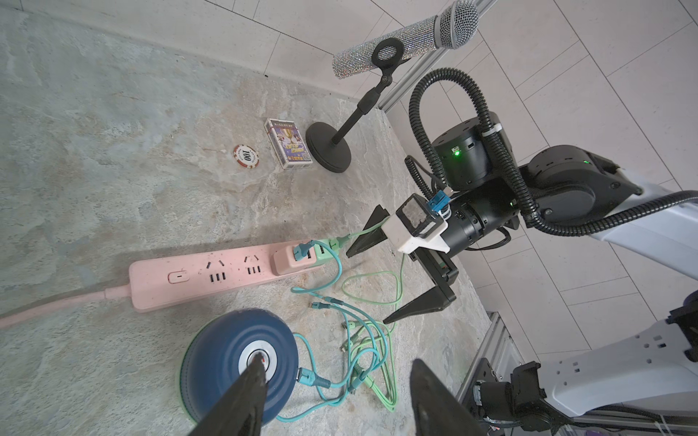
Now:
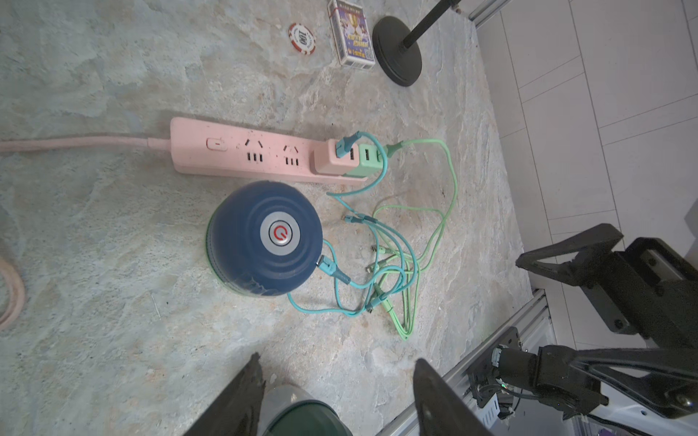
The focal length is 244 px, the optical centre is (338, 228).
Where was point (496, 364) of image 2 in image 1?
[480, 403]
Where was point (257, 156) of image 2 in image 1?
[220, 275]
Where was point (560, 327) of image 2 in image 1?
[521, 344]
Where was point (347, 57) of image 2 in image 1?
[288, 163]
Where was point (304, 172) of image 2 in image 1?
[267, 276]
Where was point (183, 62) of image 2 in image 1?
[136, 203]
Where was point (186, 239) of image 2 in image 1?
[152, 382]
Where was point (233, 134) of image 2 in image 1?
[194, 261]
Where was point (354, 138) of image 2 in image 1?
[309, 246]
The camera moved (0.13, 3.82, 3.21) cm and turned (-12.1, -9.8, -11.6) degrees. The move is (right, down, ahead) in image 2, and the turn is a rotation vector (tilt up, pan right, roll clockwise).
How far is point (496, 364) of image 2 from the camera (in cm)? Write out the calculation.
Same point in image 1: (480, 403)
Lens distortion: small, but non-square pixels can throw off triangulation
Depth ≈ 46.6 cm
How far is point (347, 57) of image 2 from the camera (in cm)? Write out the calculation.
Same point in image 1: (288, 163)
Lens distortion: small, but non-square pixels can throw off triangulation
Depth ≈ 36.2 cm
